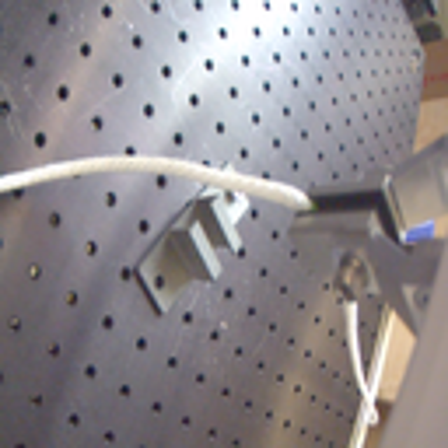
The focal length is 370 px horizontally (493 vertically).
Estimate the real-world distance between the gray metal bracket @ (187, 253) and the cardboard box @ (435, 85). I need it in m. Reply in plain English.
The distance is about 1.074 m.
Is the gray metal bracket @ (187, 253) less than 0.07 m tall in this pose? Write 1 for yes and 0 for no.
1
